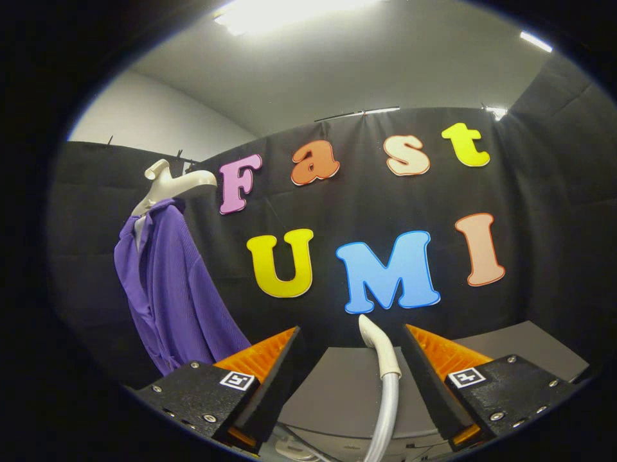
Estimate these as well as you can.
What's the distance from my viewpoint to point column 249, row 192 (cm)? About 100.2 cm from the camera.
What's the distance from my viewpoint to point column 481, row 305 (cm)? About 49.4 cm from the camera.
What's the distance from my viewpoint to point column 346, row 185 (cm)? About 82.0 cm from the camera.
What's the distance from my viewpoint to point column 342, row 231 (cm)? About 79.0 cm from the camera.
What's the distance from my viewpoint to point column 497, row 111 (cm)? About 49.2 cm from the camera.
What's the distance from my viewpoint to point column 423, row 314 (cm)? About 58.6 cm from the camera.
